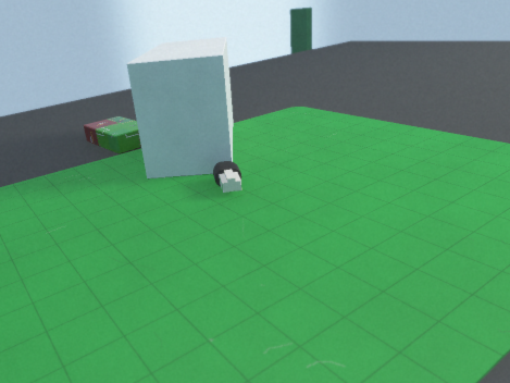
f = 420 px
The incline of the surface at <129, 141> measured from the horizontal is 90°.
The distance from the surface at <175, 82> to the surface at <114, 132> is 11.5 centimetres.
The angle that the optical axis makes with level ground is 24°.
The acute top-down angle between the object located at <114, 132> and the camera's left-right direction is 45°.
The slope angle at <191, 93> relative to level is 90°.
